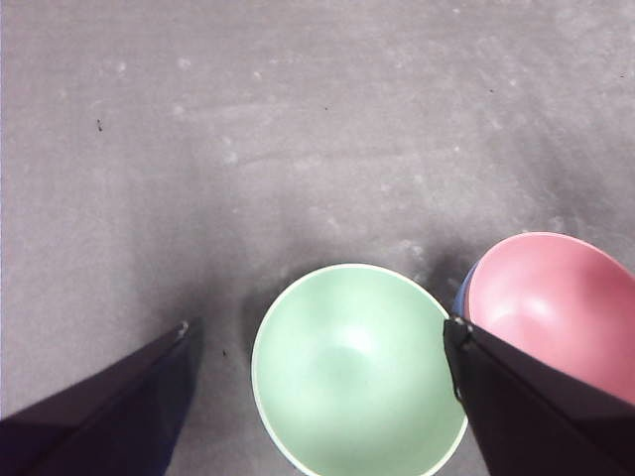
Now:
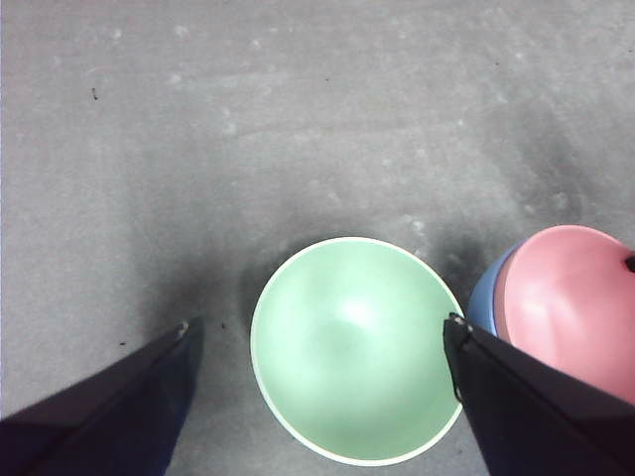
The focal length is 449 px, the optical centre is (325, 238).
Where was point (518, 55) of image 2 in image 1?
[512, 82]
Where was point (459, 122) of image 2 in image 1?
[456, 148]
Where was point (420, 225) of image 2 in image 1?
[419, 250]
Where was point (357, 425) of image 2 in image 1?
[359, 454]
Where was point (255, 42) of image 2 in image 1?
[256, 73]
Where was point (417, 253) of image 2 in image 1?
[416, 278]
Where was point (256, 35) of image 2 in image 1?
[257, 67]
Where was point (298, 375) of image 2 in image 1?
[299, 402]
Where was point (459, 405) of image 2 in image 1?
[460, 431]
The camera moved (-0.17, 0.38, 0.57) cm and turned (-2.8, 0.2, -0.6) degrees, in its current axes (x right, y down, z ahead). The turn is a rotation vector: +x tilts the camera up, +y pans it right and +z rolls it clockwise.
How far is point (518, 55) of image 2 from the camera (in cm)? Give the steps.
Same point in image 1: (512, 82)
Lens distortion: small
Corrected for the turn = (512, 82) rotated by (2.8, -0.2, 0.6) degrees = (515, 59)
Shift in y = 59 - 55 = 4 px, too small to triangulate
Estimated depth ~ 58.9 cm
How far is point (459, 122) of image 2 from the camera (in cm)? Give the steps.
Same point in image 1: (456, 148)
Lens distortion: small
Corrected for the turn = (456, 148) rotated by (2.8, -0.2, 0.6) degrees = (457, 126)
Shift in y = 126 - 122 = 4 px, too small to triangulate
Estimated depth ~ 51.3 cm
